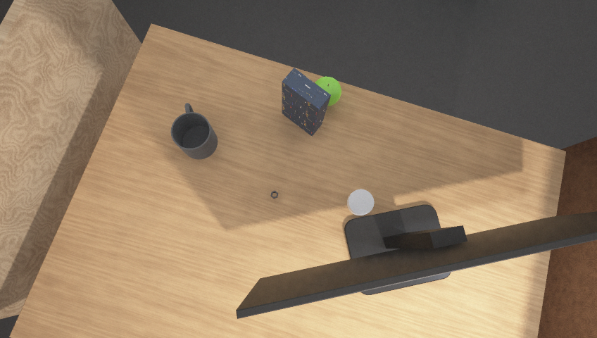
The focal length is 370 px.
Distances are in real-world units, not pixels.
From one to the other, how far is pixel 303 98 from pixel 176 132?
0.299 metres

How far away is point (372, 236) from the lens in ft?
2.736

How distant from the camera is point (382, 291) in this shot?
810 millimetres

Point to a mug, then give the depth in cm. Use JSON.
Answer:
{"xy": [193, 134], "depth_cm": 87.3}

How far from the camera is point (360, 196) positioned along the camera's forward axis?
840 mm

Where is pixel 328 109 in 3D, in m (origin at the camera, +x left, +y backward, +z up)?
(-0.074, -0.905, 0.146)

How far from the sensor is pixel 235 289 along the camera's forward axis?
80.7 cm

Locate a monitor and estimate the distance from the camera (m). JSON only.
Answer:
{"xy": [413, 265], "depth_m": 0.412}

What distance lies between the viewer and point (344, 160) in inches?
34.61

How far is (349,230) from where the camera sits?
0.835 metres

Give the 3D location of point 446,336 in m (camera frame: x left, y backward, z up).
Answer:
(-0.324, -0.805, -0.366)

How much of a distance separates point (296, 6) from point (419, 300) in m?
1.569

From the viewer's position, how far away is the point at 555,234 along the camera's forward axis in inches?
17.23

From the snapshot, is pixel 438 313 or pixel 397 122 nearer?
pixel 438 313

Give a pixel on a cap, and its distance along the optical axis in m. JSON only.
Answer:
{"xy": [360, 202], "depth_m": 0.837}

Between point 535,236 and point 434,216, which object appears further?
point 434,216

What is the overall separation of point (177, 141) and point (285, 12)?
130.9cm

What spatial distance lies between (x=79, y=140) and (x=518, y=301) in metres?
1.130

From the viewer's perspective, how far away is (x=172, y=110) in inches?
34.94

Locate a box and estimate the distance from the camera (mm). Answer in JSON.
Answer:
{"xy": [303, 101], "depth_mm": 735}
